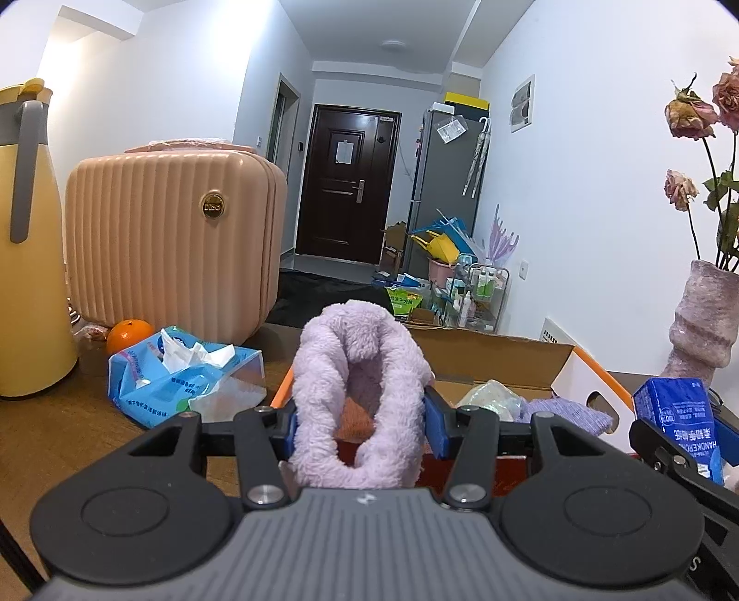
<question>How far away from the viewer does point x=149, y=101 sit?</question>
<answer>209.0 cm</answer>
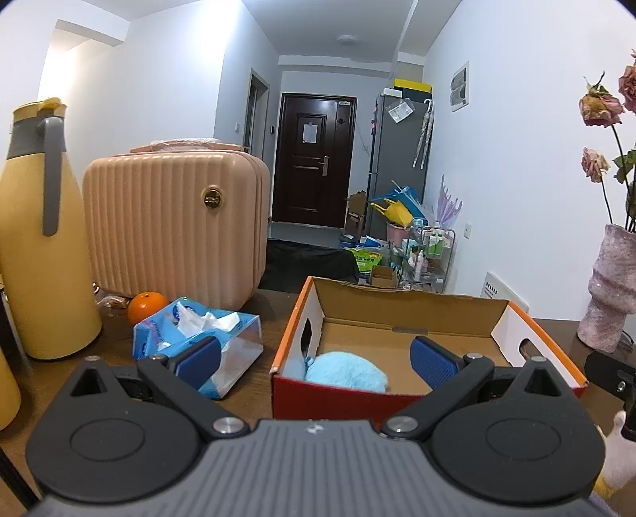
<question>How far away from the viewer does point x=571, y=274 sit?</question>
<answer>71.3 cm</answer>
